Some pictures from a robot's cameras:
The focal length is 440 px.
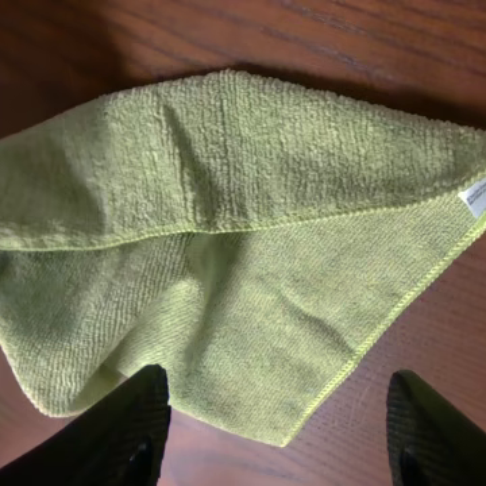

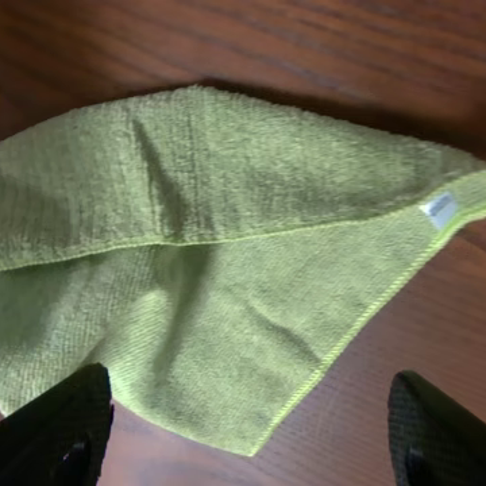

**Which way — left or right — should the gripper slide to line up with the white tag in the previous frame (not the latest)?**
right

